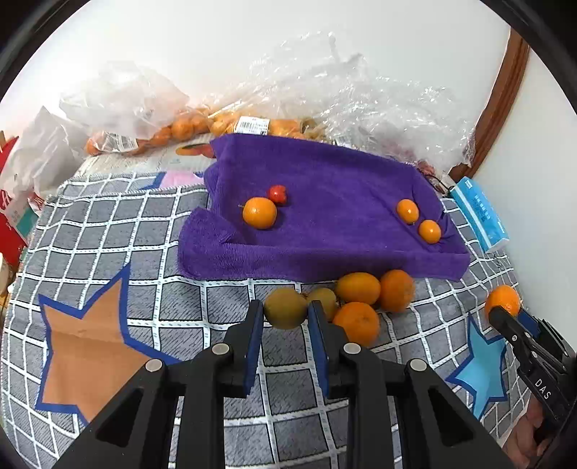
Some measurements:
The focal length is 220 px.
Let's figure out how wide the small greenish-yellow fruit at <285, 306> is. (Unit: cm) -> Probably around 2.4cm.
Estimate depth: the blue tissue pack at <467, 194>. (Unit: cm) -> Looks like 32.8cm.
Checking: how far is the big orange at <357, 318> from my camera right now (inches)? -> Approximately 6.4in.
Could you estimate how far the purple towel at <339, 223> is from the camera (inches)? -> Roughly 10.0in from the viewpoint.
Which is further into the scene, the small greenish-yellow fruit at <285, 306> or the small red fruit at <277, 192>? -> The small red fruit sits farther back.
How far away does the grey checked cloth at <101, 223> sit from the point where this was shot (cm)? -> Roughly 19.3cm from the viewpoint.
